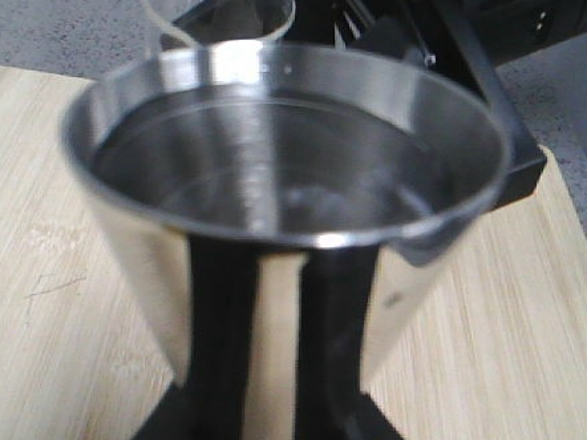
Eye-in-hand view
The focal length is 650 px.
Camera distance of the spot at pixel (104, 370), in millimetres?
199 millimetres
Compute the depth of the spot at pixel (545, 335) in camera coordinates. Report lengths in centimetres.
23.8 centimetres
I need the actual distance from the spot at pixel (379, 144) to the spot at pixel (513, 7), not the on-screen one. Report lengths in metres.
0.147 metres
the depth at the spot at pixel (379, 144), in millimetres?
96 millimetres
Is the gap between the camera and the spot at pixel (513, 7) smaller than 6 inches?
No
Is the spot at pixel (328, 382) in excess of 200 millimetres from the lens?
No
